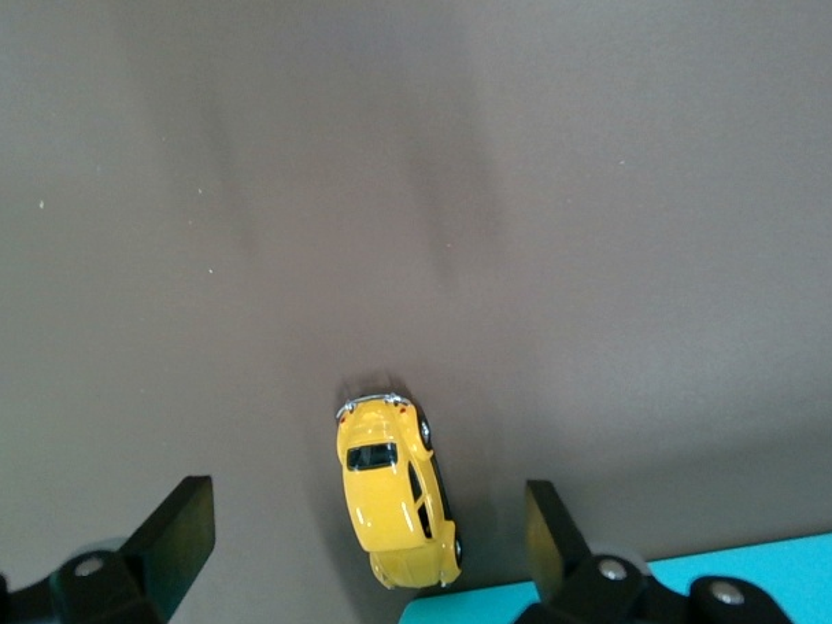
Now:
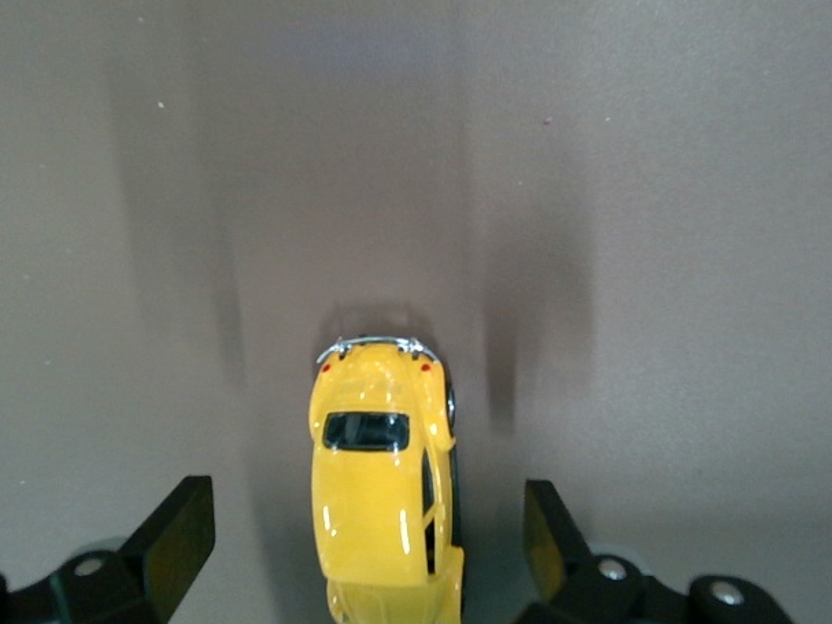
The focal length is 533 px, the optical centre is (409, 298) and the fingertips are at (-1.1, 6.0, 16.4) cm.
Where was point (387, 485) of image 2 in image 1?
[391, 488]
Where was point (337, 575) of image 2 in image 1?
[373, 549]
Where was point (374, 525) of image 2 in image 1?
[388, 515]
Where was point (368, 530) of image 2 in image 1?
[384, 518]
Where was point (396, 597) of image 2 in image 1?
[412, 557]
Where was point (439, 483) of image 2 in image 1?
[423, 481]
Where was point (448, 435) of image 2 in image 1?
[425, 449]
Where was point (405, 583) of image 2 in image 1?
[411, 545]
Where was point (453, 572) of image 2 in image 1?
[447, 538]
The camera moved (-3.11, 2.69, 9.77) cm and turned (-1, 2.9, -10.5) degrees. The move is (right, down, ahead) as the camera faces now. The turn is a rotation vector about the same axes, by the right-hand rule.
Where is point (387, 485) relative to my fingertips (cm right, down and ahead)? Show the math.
In image 1: (391, 488)
Lens distortion: small
Corrected for the turn = (391, 488) rotated by (1, -2.9, 10.5) degrees = (331, 470)
Shift in x = 331 - 387 = -56 px
Pixels from centre = 331 - 409 = -78 px
Depth = (focal length · move right - pixels from centre · move ahead) / shift = (533 · (-3.11) - (-78) · 9.77) / (-56) = (-1657.63 - (-762.06)) / (-56) = -895.57 / (-56) = 16.0 cm
Right of the camera = (x - centre x) · depth / focal length = (387 - 409) · 16.0 / 533 = -0.7 cm
Down from the camera = (y - centre y) · depth / focal length = (485 - 298) · 16.0 / 533 = 5.6 cm
From the fingertips = (right, down, depth) - fingertips = (-0.7, 5.6, 16.0) - (-1.1, 6.0, 16.4) = (0.4, -0.4, -0.4) cm
Between the fingers? yes
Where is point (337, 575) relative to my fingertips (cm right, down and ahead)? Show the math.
In image 1: (373, 549)
Lens distortion: small
Corrected for the turn = (373, 549) rotated by (1, -2.9, 10.5) degrees = (302, 526)
Shift in y = 526 - 575 = -49 px
Pixels from centre = 526 - 298 = 228 px
Depth = (focal length · move down - pixels from centre · move ahead) / shift = (533 · 2.69 - 228 · 9.77) / (-49) = (1433.77 - 2227.56) / (-49) = -793.79 / (-49) = 16.2 cm
Right of the camera = (x - centre x) · depth / focal length = (337 - 409) · 16.2 / 533 = -2.2 cm
Down from the camera = (y - centre y) · depth / focal length = (575 - 298) · 16.2 / 533 = 8.4 cm
From the fingertips = (right, down, depth) - fingertips = (-2.2, 8.4, 16.2) - (-1.1, 6.0, 16.4) = (-1.1, 2.4, -0.2) cm
Between the fingers? no
